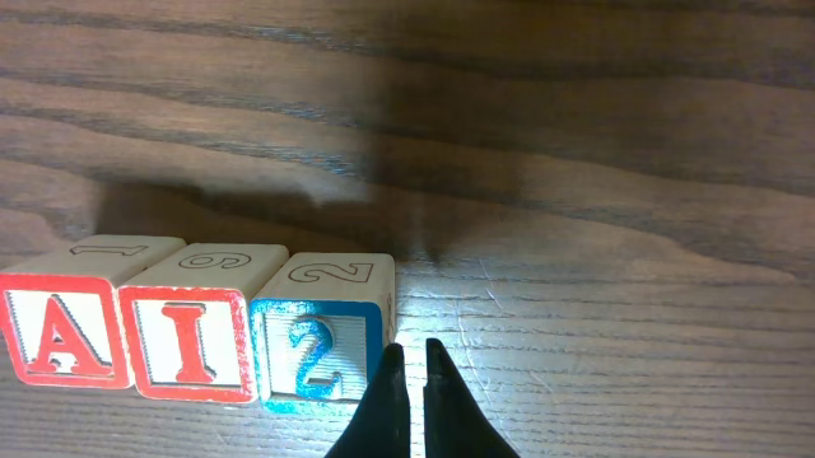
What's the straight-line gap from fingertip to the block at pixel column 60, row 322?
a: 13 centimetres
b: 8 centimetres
b: 8 centimetres
